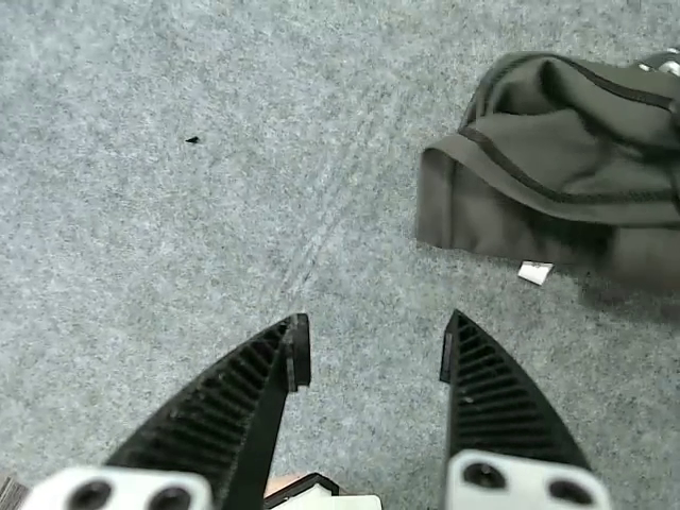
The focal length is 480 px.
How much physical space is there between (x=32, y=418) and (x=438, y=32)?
30.4cm

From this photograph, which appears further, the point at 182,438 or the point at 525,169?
the point at 525,169

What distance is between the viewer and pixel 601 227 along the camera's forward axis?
0.242 meters

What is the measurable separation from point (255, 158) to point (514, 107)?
5.30 inches

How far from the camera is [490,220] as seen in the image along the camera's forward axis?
0.251 meters

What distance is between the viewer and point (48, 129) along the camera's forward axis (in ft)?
0.855

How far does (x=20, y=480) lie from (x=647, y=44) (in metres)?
0.414

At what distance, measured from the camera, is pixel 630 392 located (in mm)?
257

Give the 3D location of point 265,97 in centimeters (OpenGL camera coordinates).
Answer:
(-3.3, 8.0, -25.5)

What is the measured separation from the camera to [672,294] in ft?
0.829

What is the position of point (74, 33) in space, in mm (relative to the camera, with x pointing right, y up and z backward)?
(-134, 114, -257)

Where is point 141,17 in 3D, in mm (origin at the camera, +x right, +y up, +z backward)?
(-97, 122, -255)

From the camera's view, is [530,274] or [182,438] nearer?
[182,438]

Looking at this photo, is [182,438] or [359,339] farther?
[359,339]

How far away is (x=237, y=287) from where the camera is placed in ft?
0.858

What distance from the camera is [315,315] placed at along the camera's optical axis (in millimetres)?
260

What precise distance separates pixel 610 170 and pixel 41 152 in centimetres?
29.3

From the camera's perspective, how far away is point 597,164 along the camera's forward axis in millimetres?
236

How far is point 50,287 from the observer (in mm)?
266

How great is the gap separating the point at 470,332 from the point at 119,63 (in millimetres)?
231

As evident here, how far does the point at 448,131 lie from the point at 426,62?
3.7 cm
